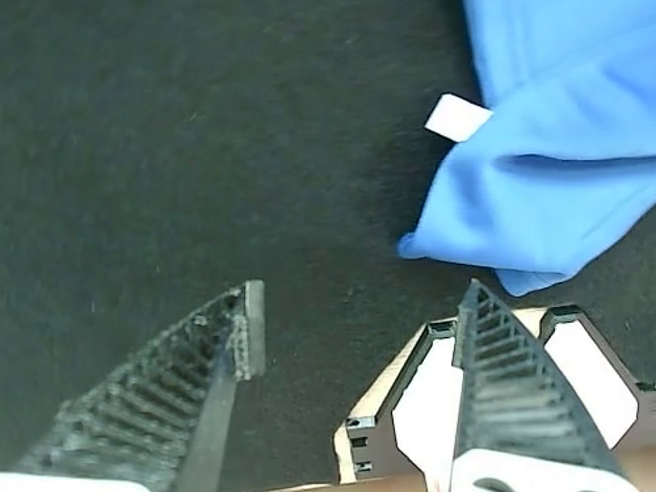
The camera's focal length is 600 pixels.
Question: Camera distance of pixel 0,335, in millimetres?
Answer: About 278 millimetres

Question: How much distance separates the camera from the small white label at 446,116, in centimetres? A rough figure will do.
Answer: About 23 centimetres

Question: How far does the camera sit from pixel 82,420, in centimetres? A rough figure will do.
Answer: About 9 centimetres

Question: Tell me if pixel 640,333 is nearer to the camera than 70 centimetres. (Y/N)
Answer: Y

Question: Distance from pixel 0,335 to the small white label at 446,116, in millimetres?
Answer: About 224 millimetres

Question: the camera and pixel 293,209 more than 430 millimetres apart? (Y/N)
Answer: N

